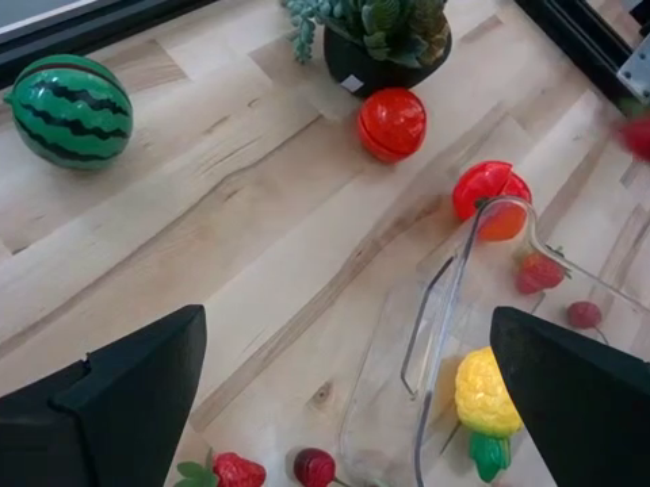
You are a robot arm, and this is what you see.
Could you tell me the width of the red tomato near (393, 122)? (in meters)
roughly 0.053 m

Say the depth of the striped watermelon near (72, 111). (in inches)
roughly 8.9 in

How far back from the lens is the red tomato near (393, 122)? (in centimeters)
roughly 32.2 cm

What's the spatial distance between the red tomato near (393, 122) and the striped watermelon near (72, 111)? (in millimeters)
roughly 209 mm

